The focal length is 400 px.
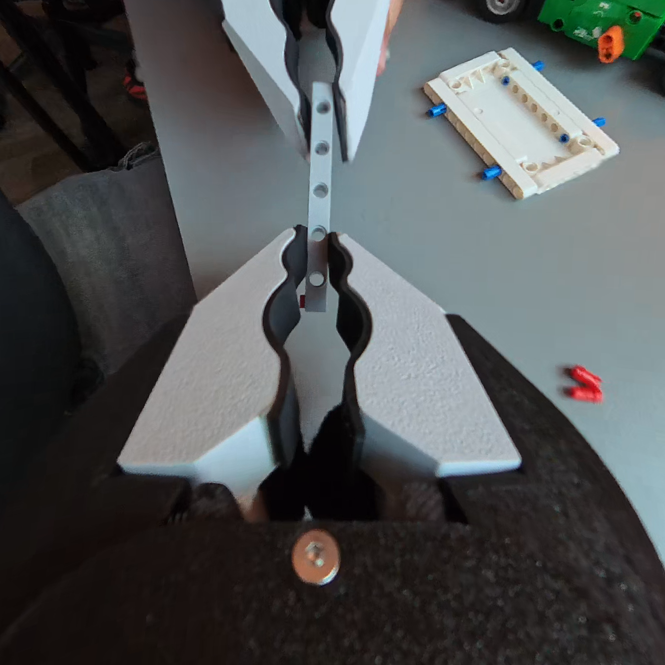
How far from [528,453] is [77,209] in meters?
0.431

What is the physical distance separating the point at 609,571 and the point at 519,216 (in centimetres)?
16.8

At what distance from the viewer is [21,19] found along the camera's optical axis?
1.512 feet

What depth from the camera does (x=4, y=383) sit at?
0.776ft

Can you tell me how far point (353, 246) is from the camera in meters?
0.119

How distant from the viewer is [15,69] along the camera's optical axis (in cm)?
110.4

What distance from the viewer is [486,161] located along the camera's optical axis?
0.197 m

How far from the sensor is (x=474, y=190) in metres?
0.194

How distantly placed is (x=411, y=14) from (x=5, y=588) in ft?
1.019

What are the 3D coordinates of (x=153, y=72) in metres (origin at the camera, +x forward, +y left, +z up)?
(0.226, 0.110, 0.163)

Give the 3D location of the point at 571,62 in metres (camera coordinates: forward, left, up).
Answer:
(0.215, -0.138, 0.158)

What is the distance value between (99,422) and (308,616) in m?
0.047

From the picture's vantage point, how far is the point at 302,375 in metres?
0.173

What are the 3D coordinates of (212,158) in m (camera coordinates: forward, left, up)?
(0.206, 0.065, 0.097)

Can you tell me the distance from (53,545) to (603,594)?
0.233 feet

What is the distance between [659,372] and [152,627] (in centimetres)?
19.2

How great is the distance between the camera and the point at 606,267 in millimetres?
181

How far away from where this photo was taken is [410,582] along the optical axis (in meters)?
0.052
